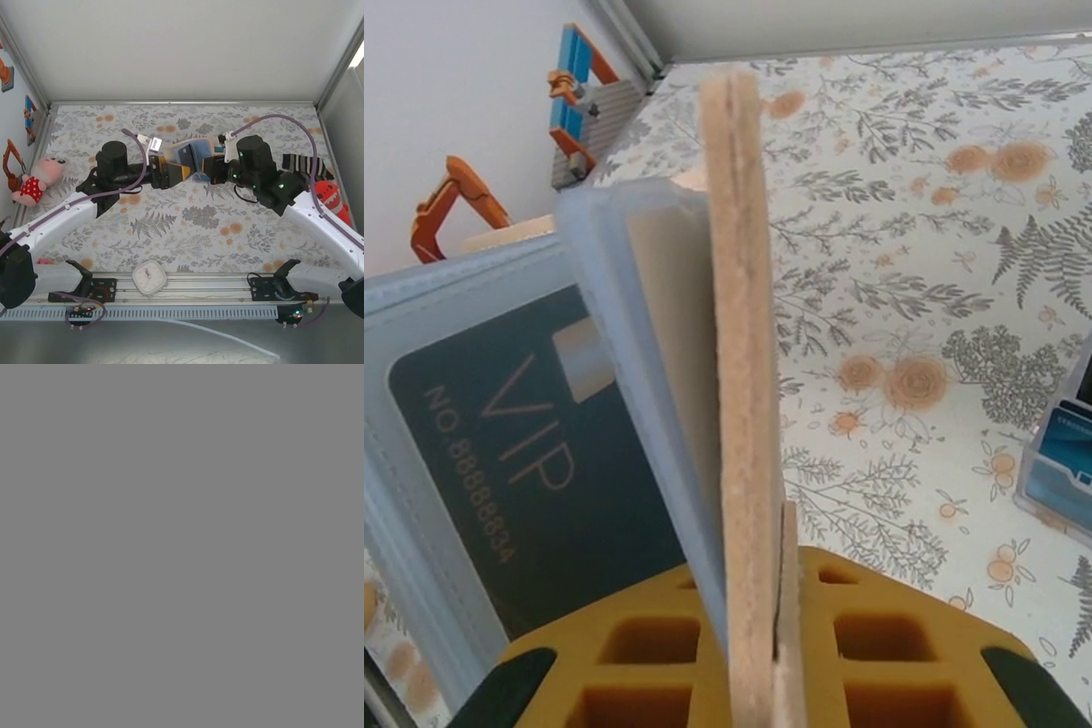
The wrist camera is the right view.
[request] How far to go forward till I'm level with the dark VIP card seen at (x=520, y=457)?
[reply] 2.2 centimetres
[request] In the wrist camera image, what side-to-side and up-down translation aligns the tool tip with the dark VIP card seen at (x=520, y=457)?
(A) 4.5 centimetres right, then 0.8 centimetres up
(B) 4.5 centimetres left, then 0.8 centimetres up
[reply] B
